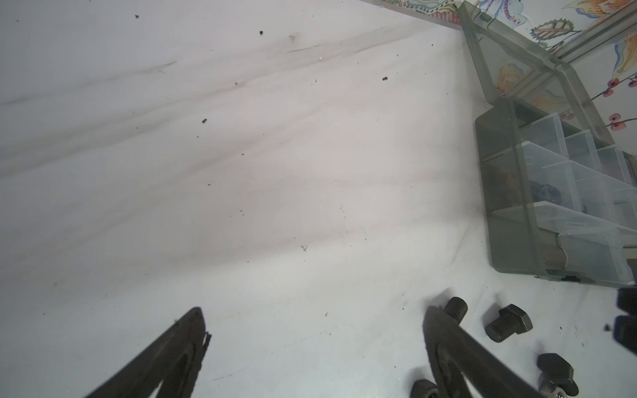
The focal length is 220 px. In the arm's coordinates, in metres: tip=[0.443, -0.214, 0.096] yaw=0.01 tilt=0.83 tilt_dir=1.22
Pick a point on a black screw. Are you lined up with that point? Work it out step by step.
Black screw: at (514, 321)
Going straight down, the gripper lands at: (276, 297)
Error right in the image ~ 0.236 m
Error up in the image ~ -0.029 m
Image right, in the arm's axes = (cos(yaw), sin(yaw)) = (cos(0.01), sin(0.01)) = (1.000, 0.010)
Image up, in the arm's axes = (-sin(yaw), cos(yaw)) = (-0.010, 1.000)
Move = error right * image right + error up * image up = 0.236 * (1.000, 0.010) + (-0.029) * (-0.010, 1.000) = (0.236, -0.027) m
Goal = tip + move = (0.443, -0.214) + (0.236, -0.027) = (0.679, -0.241) m
Distance to move = sqrt(0.236**2 + (-0.027)**2) = 0.238 m
Lined up (within 0.02 m)? 0.238 >= 0.02, so no
